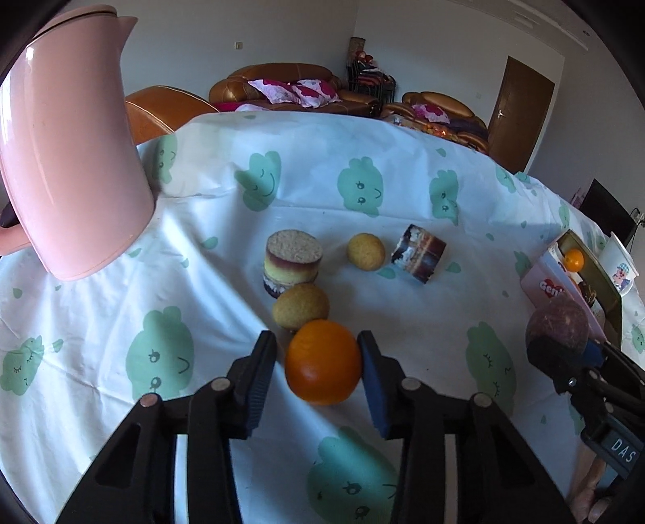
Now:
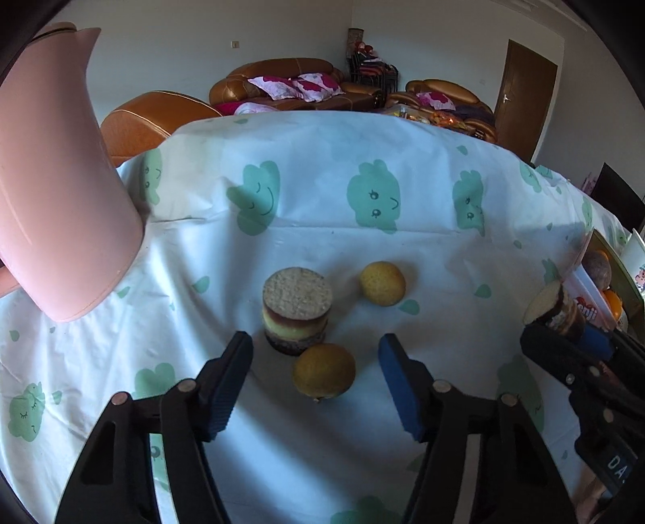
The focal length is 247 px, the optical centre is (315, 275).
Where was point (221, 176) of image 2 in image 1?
[230, 161]
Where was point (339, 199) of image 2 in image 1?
[330, 187]
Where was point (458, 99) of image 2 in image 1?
[453, 112]
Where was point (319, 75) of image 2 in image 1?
[317, 82]
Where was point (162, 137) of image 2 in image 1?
[163, 130]
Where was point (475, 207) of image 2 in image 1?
[450, 201]
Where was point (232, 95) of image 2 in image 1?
[231, 96]
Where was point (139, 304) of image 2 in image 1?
[150, 260]
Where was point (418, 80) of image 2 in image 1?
[415, 91]
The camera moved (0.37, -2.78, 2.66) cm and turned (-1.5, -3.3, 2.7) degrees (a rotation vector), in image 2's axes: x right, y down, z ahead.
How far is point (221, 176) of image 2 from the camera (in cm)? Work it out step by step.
Same point in image 1: (230, 161)
Lens distortion: too large to triangulate
Estimated depth ~ 17.9 cm
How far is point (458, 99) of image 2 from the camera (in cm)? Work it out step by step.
Same point in image 1: (453, 112)
Lens distortion: too large to triangulate
Estimated depth ~ 239.1 cm
